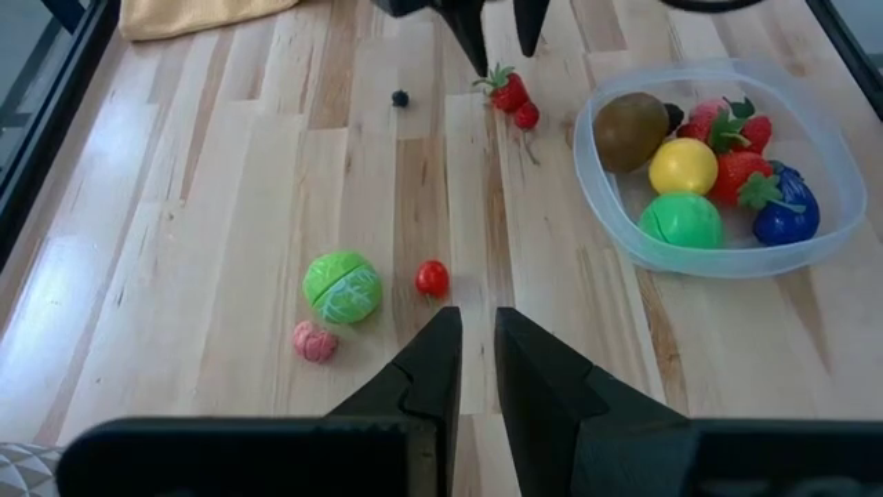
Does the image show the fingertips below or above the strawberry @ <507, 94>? below
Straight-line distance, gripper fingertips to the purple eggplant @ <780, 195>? 283 millimeters
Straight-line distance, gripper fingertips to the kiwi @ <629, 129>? 261 millimeters
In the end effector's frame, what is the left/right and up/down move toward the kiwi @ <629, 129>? right by 120 millimeters / up by 30 millimeters
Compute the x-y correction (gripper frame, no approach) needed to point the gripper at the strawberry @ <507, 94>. right by 40 millimeters / up by 52 millimeters
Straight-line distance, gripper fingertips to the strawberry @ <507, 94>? 306 millimeters
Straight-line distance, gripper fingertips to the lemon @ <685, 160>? 266 millimeters
